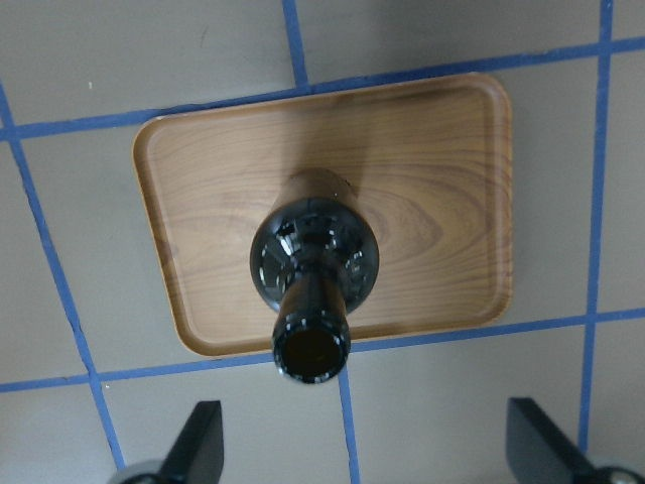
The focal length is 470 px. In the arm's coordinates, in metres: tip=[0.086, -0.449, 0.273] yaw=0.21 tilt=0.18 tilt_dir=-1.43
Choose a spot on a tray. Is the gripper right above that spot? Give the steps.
Tray: at (421, 146)
Where the gripper would land: (350, 302)
Gap right in the image ≈ 0.069 m
Gap up in the image ≈ 0.066 m
Image right, in the arm's axes = (cos(yaw), sin(yaw)) = (cos(0.21), sin(0.21)) = (0.978, 0.208)
Image up, in the arm's axes = (-sin(yaw), cos(yaw)) = (-0.208, 0.978)
Move = gap right × image right + gap up × image up = 0.069 × (0.978, 0.208) + 0.066 × (-0.208, 0.978) = (0.054, 0.079) m
Goal = tip + move = (0.086, -0.449) + (0.054, 0.079) = (0.140, -0.370) m
Length of the move = √(0.054² + 0.079²) = 0.096 m
Lined up (within 0.02 m)? 0.096 ≥ 0.02, so no
